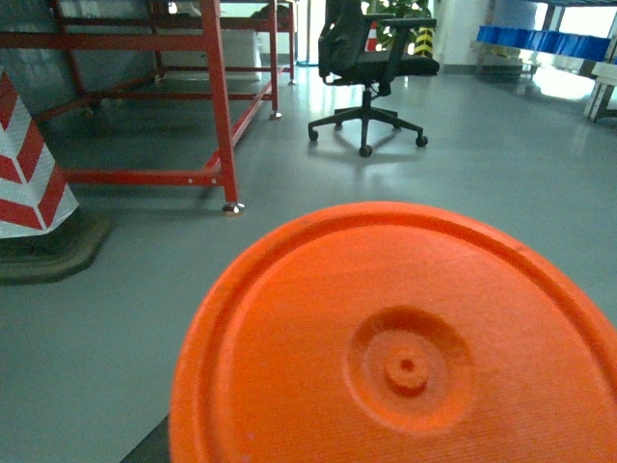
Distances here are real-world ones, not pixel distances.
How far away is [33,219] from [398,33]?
157.1cm

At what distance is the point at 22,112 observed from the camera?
104.1cm

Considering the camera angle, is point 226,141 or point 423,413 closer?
point 423,413

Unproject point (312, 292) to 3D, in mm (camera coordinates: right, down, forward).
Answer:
(-1, 13, 97)

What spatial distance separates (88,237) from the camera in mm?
1199

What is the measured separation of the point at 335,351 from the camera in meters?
0.086

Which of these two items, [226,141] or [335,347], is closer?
[335,347]

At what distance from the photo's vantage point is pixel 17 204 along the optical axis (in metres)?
1.031

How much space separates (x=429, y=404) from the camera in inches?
3.08

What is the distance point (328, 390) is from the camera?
8.1cm

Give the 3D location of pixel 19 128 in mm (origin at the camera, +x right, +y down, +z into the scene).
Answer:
(-778, -297, 1021)

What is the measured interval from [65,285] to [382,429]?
119.5cm

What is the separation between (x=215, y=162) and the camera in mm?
1470

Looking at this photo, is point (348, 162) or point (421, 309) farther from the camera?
point (348, 162)

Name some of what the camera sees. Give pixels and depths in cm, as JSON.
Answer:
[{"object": "orange disc", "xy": [395, 348], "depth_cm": 8.6}]

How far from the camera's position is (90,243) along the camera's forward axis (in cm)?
117.6

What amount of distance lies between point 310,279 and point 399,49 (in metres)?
1.906

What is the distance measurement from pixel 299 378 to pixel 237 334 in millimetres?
18
